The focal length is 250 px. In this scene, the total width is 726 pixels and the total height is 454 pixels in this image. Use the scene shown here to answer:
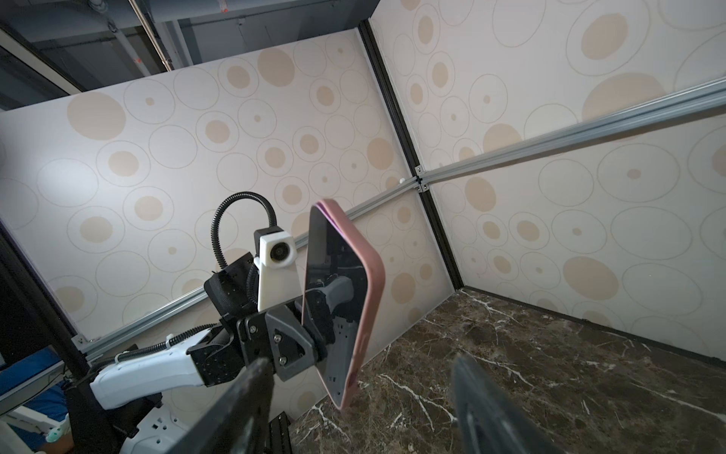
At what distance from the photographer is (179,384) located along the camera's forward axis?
0.348m

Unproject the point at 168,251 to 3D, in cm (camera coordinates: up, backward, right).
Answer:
(-6.4, -65.3, -50.3)

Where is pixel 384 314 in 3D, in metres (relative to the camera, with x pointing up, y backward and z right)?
(-0.298, -0.901, 0.077)

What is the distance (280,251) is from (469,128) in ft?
2.086

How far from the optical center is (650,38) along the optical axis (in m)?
0.374

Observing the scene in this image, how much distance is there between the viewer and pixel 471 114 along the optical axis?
0.676 m

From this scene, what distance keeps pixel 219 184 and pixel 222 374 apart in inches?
20.28

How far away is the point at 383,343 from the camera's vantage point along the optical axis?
35.33 inches

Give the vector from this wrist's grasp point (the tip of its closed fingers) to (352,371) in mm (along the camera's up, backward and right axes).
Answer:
(-40, -73, -6)

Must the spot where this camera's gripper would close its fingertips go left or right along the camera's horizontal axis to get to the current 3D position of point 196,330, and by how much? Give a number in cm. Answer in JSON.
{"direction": "left", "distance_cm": 24.1}

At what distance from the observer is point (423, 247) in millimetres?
970

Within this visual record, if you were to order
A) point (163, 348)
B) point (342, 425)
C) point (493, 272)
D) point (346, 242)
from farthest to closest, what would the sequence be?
point (493, 272) > point (342, 425) > point (163, 348) > point (346, 242)

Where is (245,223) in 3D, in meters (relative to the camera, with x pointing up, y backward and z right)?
(0.003, -0.724, -0.336)

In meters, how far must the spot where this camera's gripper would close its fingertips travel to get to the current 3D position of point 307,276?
0.115

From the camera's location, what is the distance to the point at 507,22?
52.2 centimetres

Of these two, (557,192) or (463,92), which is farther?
(463,92)

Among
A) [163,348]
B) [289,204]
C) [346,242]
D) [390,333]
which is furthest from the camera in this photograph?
[390,333]

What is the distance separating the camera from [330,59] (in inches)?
32.73

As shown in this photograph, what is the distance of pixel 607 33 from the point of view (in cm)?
40.9

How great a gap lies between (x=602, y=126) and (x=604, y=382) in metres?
0.440

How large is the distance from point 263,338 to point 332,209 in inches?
6.82

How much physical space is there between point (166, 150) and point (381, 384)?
0.814 metres

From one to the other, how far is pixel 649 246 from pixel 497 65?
452 mm

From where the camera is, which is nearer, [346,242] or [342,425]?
[346,242]

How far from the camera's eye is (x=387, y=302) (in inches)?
35.65

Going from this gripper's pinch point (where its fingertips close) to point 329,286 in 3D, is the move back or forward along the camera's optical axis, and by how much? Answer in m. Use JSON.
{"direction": "forward", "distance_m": 0.076}

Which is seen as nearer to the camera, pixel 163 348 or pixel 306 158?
pixel 163 348
